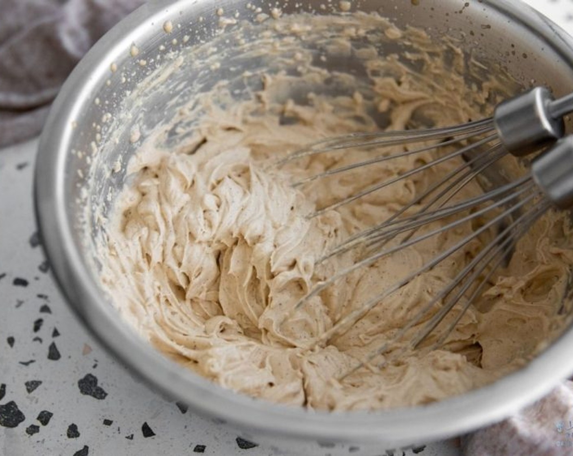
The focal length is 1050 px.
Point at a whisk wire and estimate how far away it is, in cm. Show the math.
Location: (419, 271)
Edges: (314, 342), (533, 183)
Apparent size = sqrt((533 - 314)**2 + (342 - 183)**2) = 271 px
True size ~ 9.5 cm
Depth = focal length * true size / apparent size = 1050 * 9.5 / 271 = 36.8 cm
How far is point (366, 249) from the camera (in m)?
0.411
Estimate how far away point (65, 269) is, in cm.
33.4
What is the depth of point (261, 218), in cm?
41.1
